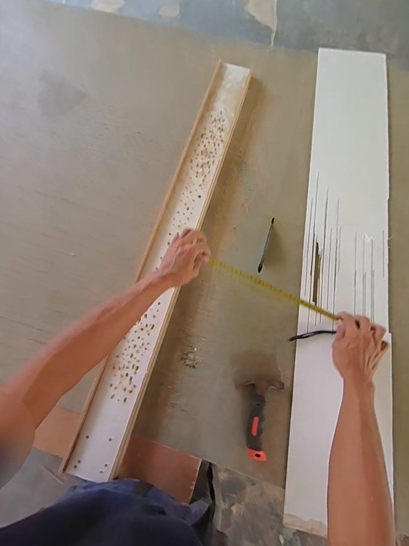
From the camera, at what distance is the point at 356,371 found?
0.472 metres

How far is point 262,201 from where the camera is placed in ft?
2.267

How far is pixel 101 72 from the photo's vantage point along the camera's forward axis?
795 millimetres

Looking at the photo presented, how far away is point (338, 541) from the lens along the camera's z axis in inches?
12.74

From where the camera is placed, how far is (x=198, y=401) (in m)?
0.566

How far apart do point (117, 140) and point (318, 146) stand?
594 millimetres

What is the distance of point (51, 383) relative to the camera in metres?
0.315

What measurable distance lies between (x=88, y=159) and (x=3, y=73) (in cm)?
43.6

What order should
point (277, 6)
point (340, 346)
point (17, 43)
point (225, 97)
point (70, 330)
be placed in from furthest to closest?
point (277, 6) > point (17, 43) > point (225, 97) > point (340, 346) > point (70, 330)

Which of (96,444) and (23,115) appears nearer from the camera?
(96,444)

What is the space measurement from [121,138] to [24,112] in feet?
1.068

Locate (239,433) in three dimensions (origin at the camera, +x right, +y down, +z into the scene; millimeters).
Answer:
(77, 348, 542)

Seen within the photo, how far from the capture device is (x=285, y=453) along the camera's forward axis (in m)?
0.529

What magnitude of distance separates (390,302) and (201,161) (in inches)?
24.33

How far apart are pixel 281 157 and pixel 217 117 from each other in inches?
8.88

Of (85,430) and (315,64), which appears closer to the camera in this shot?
(85,430)

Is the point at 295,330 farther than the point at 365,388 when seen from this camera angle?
Yes

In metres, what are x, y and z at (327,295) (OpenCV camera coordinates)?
(0.304, 0.055, 0.618)

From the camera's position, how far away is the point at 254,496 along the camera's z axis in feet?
3.770

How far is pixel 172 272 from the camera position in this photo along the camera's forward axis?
1.676 ft

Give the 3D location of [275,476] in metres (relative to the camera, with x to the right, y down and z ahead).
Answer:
(0.147, 0.422, 0.520)

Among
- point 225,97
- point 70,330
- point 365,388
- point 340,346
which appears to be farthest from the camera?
point 225,97

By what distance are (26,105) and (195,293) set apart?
80.2 centimetres
